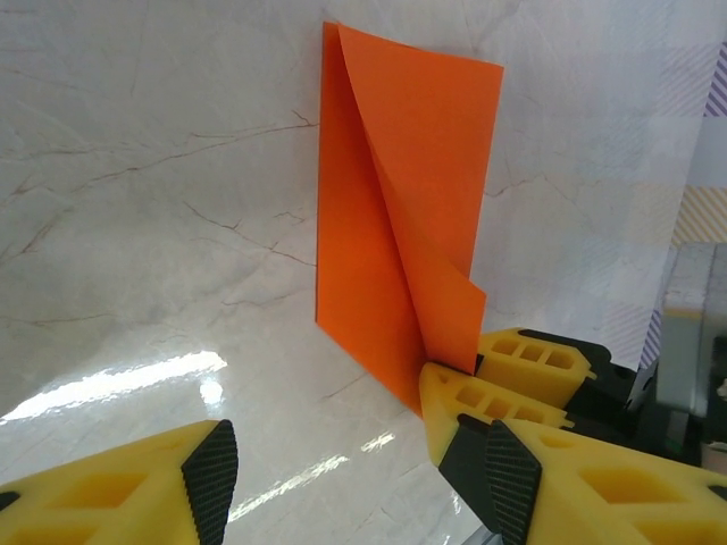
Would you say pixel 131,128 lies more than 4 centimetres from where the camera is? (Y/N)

Y

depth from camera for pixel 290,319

14.9 centimetres

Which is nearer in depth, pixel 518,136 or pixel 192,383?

Pixel 192,383

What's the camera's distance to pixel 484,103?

19.4 centimetres

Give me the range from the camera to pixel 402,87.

15.9 centimetres

